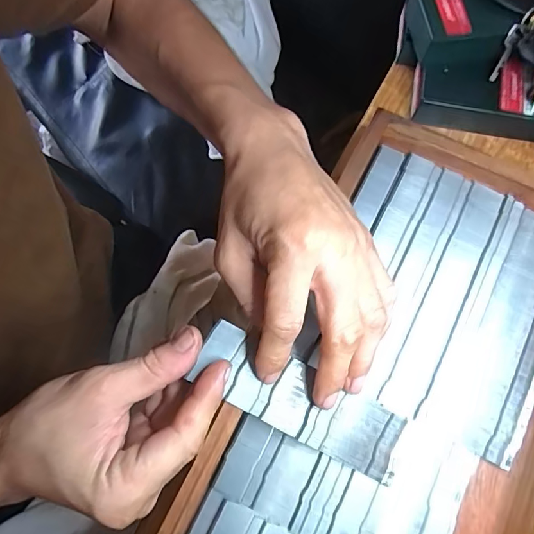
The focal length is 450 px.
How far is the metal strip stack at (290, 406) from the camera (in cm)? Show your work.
Opposite edges: (201, 348), (392, 452)
True size: about 12.9 cm
Size in pixels = sqrt((392 - 201)^2 + (452 - 348)^2) = 217 px
Depth = focal length * true size / size in pixels = 450 * 12.9 / 217 = 26.8 cm
